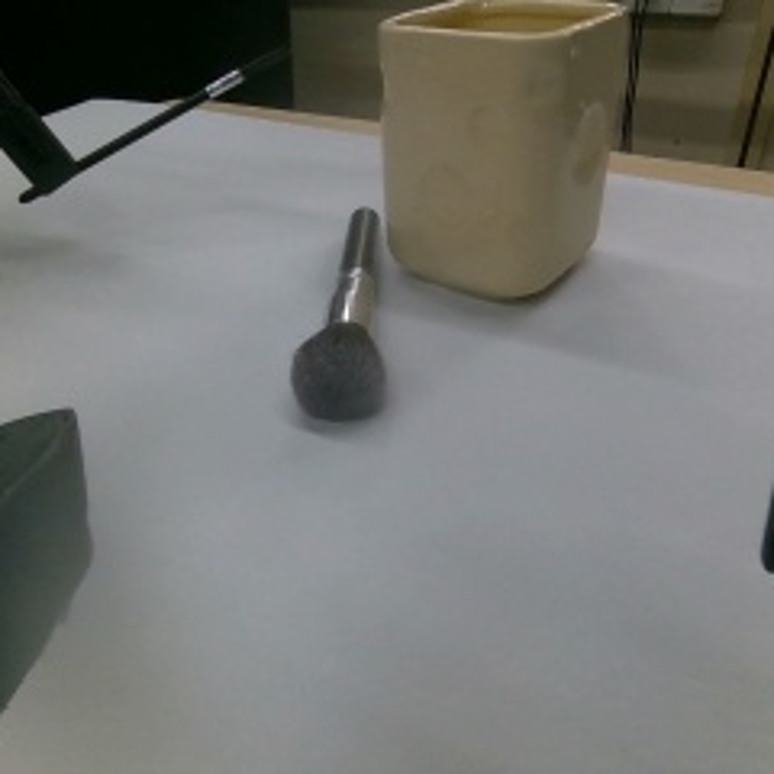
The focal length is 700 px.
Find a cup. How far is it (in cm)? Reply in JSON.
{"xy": [501, 137], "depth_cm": 26.1}
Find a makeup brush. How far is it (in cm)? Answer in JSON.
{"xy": [343, 346], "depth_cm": 24.3}
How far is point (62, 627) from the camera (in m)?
0.186
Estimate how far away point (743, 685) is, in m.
0.161
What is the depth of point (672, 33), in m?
1.309
